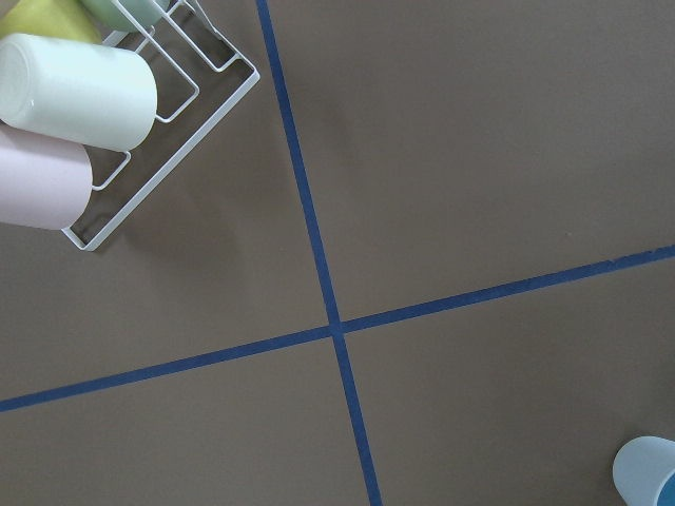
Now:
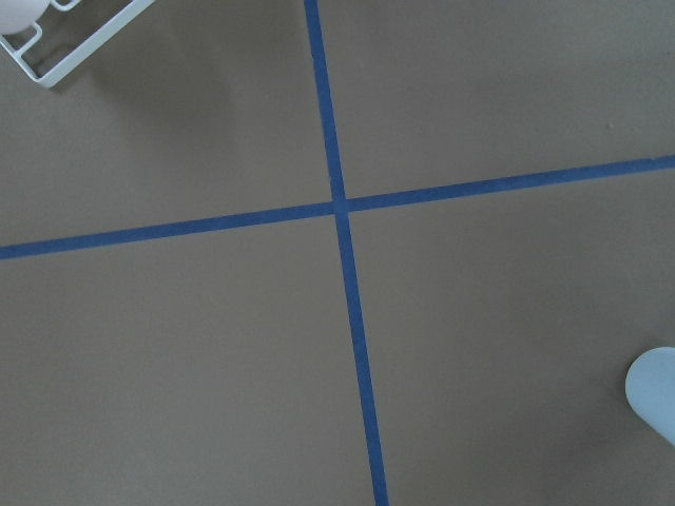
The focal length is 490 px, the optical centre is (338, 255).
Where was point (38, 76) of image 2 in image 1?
[84, 243]
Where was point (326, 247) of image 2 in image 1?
[327, 365]
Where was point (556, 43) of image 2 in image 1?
[510, 170]
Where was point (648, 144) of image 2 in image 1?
[605, 249]
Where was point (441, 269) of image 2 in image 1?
[430, 377]
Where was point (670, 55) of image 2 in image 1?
[615, 168]
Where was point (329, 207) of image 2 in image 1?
[327, 330]
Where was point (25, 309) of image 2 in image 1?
[82, 437]
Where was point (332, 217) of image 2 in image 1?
[330, 339]
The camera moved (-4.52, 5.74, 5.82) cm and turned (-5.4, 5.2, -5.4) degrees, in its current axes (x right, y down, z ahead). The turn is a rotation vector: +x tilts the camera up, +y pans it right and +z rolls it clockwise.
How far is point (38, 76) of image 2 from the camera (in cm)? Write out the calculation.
In image 1: (84, 243)
Lens distortion: small
With the camera's turn undone = (84, 243) rotated by (5.4, -5.2, 5.4) degrees = (27, 167)
Shift in y = 167 - 76 = 91 px
Pixels from centre = 167 - 255 = -88 px
Depth = (focal length * move down - pixels from centre * move ahead) / shift = (490 * 5.74 - (-88) * 5.82) / 91 = (2812.6 - (-512.16)) / 91 = 3324.76 / 91 = 36.5 cm
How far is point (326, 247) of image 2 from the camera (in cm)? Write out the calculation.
In image 1: (327, 365)
Lens distortion: small
With the camera's turn undone = (327, 365) rotated by (5.4, -5.2, 5.4) degrees = (275, 314)
Shift in y = 314 - 247 = 67 px
Pixels from centre = 314 - 255 = 59 px
Depth = (focal length * move down - pixels from centre * move ahead) / shift = (490 * 5.74 - 59 * 5.82) / 67 = (2812.6 - 343.38) / 67 = 2469.22 / 67 = 36.9 cm
